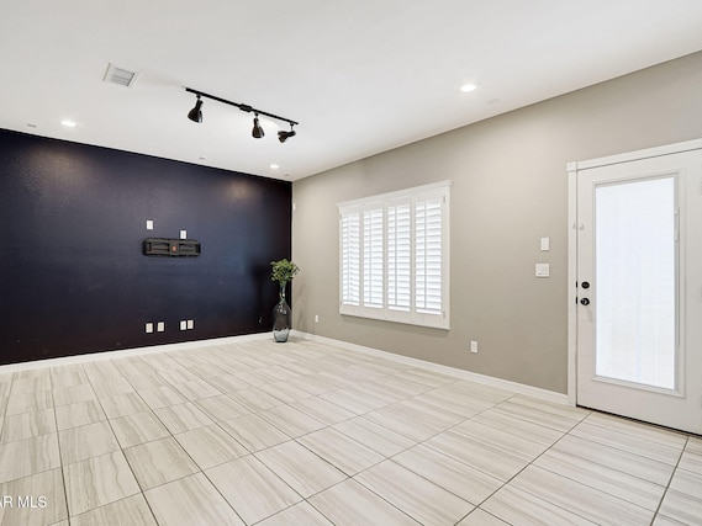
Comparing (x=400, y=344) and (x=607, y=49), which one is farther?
(x=400, y=344)

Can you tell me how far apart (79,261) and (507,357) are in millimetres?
5396

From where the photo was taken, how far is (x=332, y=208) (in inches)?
236

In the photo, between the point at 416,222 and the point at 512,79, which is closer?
the point at 512,79

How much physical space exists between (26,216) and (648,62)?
659cm

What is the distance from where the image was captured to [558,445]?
257cm

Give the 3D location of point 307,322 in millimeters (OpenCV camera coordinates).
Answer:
(-764, 1057, 6432)

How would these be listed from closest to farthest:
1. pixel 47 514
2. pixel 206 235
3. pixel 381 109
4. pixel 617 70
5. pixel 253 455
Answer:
1. pixel 47 514
2. pixel 253 455
3. pixel 617 70
4. pixel 381 109
5. pixel 206 235

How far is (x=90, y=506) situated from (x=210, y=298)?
415cm

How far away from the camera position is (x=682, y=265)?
271cm

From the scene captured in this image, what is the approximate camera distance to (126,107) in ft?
12.1

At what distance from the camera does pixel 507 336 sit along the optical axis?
3.72 m

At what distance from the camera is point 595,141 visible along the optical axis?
3.17 m

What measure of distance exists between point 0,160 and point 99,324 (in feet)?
7.39

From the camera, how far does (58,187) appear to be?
4.67 meters

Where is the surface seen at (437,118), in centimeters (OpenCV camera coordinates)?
(95, -158, 394)

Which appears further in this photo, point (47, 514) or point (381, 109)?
point (381, 109)

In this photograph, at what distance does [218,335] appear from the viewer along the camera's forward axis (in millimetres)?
5945

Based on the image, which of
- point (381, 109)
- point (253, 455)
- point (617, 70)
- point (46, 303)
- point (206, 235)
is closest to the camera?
point (253, 455)

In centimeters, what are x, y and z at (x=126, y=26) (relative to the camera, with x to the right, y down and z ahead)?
(-151, -160, 246)

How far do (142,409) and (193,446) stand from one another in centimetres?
99

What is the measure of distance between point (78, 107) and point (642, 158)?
17.2 ft

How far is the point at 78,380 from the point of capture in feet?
13.2
